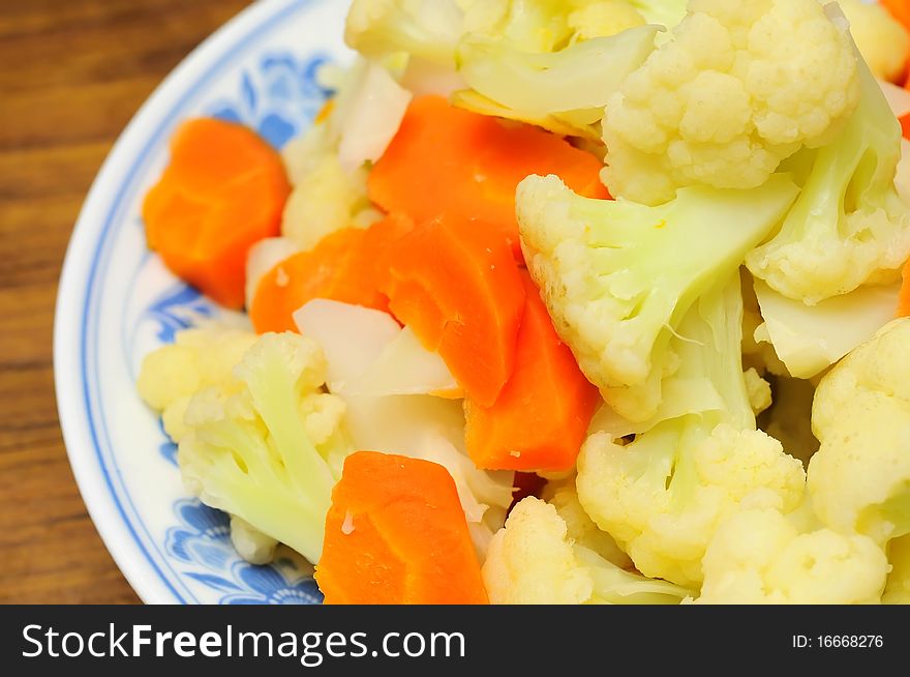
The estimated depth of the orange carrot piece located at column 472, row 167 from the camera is 13 inches.
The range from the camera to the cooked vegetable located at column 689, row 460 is 11 inches.
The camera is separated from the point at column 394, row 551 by 11 inches.
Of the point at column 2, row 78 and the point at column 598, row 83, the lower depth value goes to the point at column 598, row 83.
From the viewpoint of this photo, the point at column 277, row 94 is 16 inches away.
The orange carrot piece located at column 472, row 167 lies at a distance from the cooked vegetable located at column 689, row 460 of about 3 inches.
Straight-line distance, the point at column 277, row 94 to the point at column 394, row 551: 6 inches.
